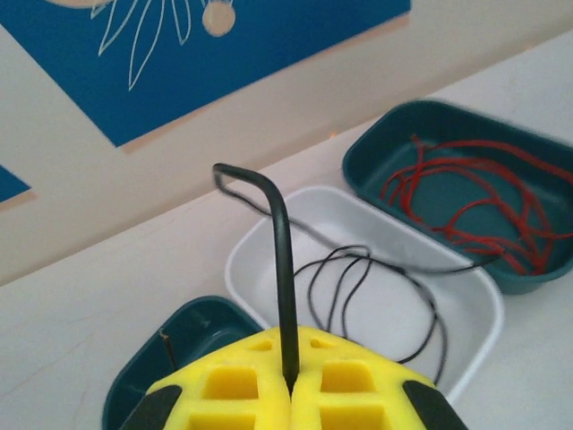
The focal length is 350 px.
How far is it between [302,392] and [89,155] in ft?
1.562

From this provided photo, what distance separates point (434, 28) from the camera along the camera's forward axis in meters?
0.468

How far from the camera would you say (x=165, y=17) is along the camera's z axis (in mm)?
362

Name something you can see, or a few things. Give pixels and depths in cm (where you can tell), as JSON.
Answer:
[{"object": "stiff black cable", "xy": [283, 260]}, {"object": "white tray", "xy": [246, 255], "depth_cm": 39.4}]

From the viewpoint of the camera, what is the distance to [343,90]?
497mm

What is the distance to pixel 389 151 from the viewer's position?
18.31 inches

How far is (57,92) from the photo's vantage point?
1.254 ft

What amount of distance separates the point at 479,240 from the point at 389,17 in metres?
0.293

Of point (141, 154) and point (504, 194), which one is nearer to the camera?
point (504, 194)

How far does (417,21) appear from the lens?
45.4 centimetres

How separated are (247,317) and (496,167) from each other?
0.334 metres

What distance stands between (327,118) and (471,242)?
0.266m

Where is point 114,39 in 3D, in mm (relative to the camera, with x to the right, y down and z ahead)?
(-180, -181, 362)

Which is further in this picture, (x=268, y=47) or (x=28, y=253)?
(x=28, y=253)

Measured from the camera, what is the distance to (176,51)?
1.280 ft

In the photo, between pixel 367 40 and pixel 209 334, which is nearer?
pixel 209 334

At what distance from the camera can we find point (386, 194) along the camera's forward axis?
0.444 metres

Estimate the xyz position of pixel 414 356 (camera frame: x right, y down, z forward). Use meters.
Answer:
(0.120, 0.134, 0.330)
